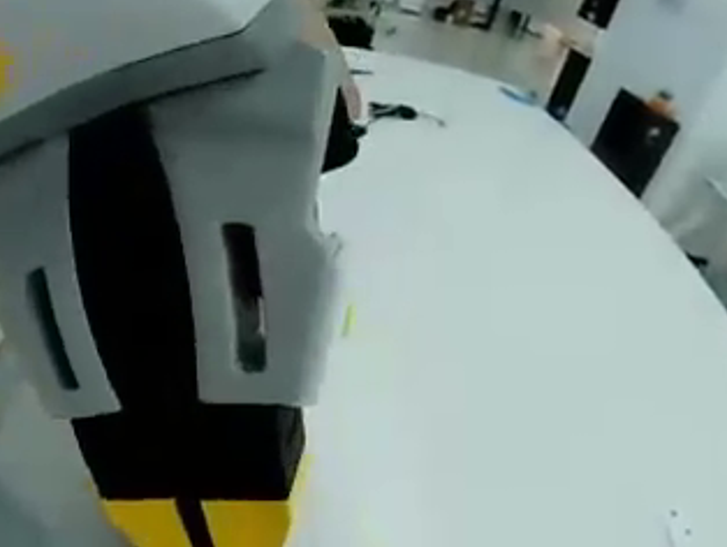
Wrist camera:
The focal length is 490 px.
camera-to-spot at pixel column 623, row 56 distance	264.9 cm
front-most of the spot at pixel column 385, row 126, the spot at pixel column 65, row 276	the spot at pixel column 65, row 276
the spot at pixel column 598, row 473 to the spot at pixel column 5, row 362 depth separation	22.0 cm
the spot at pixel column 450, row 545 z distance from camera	39.1 cm
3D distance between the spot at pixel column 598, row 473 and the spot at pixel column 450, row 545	22.8 cm
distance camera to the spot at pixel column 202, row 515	10.0 cm
